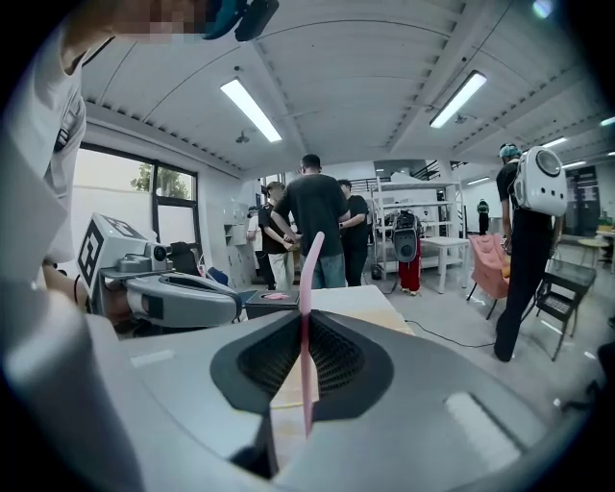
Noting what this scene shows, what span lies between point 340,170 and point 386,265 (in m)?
5.892

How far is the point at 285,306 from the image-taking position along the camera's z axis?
1.564 feet

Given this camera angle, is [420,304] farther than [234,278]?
No

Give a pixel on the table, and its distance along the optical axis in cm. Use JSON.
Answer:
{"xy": [357, 301], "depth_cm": 61.6}

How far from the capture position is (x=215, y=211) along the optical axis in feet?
8.482

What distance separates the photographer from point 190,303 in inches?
3.65

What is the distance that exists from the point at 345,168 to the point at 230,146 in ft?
19.727

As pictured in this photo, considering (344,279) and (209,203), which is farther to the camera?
(209,203)

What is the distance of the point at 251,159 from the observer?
10.307 ft

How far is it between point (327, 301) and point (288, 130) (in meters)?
2.847

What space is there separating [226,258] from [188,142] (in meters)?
2.332

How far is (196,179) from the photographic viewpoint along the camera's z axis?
260.4cm

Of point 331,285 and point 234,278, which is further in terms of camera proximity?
point 234,278

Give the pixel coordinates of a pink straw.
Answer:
(309, 264)

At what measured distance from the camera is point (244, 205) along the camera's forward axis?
10.605 ft

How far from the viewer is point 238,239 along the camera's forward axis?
2985 millimetres

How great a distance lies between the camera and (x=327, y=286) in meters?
1.173

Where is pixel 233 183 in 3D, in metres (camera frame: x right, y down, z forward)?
(-1.968, -1.610, 3.538)

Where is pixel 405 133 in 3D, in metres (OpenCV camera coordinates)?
(1.815, -2.013, 1.993)
